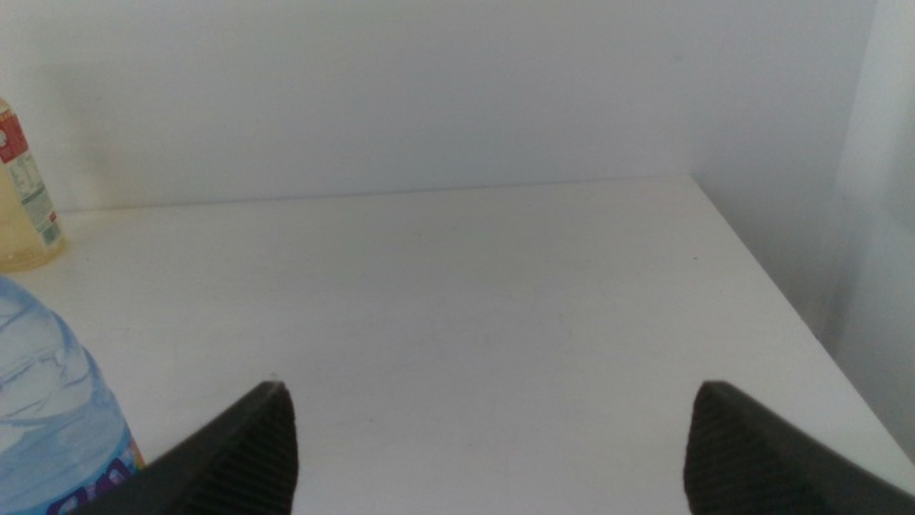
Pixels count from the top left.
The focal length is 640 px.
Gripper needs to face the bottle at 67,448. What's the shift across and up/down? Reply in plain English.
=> The in-plane displacement between the gripper axis and the bottle at 67,448 amounts to 149 millimetres left and 76 millimetres down.
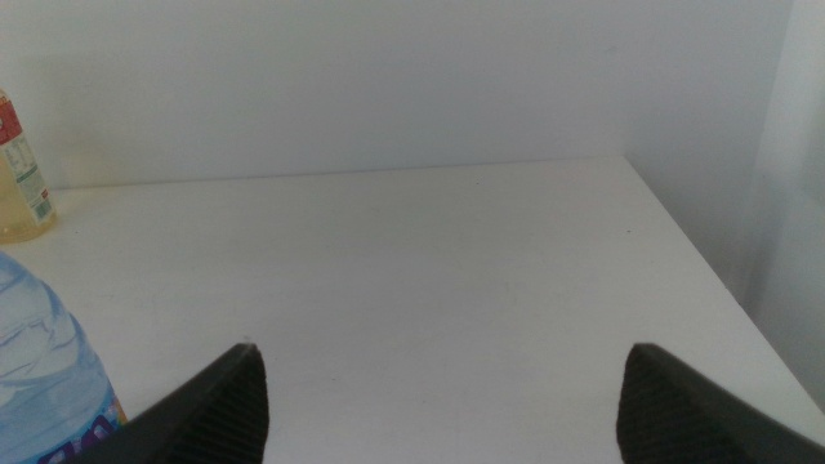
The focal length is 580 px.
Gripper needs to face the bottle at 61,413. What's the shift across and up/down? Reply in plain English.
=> The in-plane displacement between the gripper axis and the bottle at 61,413 amounts to 148 millimetres left and 78 millimetres down.
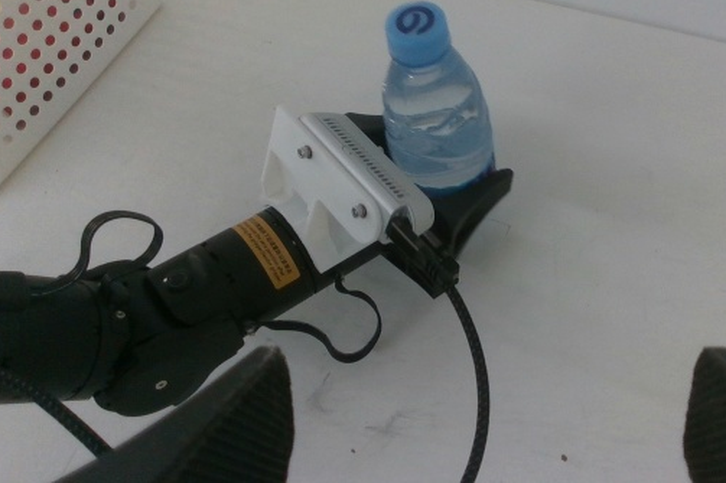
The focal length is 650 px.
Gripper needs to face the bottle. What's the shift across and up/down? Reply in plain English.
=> The in-plane displacement between the gripper axis and the bottle amounts to 16 millimetres left and 11 millimetres up.
